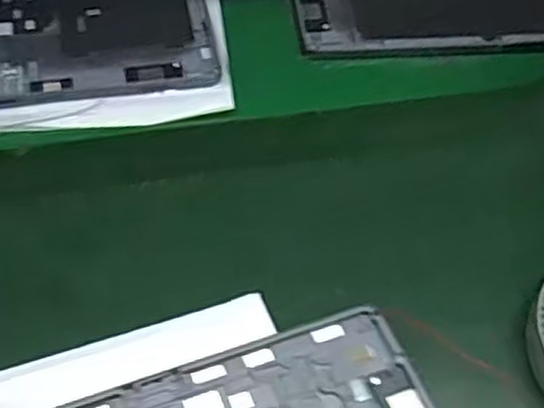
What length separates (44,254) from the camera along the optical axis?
377 millimetres

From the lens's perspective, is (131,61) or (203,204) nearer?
(203,204)

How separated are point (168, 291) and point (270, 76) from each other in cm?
17.6

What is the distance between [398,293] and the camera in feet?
1.225

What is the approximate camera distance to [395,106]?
0.467m

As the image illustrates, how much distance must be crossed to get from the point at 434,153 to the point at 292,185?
0.305 feet

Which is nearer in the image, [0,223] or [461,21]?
[0,223]

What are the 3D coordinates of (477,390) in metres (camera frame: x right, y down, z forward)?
(0.093, 0.086, 0.340)

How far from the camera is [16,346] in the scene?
34.7 centimetres

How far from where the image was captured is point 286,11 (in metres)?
0.522

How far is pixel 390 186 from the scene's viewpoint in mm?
420

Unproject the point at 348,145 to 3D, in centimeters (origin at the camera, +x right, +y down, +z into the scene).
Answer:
(4.4, -3.4, 43.6)

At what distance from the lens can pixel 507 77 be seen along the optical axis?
1.596 ft

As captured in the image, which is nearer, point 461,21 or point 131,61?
point 131,61

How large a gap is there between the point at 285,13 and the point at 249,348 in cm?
26.6

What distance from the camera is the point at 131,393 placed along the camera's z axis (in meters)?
0.326

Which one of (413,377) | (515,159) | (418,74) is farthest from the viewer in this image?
(418,74)

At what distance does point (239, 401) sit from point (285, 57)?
9.87 inches

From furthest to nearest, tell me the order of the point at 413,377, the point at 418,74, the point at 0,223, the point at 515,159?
the point at 418,74 > the point at 515,159 > the point at 0,223 > the point at 413,377

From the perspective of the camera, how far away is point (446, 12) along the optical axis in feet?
1.754

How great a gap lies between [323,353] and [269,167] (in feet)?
0.381

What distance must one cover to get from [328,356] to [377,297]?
43mm

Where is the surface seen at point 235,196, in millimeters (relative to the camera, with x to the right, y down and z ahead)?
(-21, -4, 399)
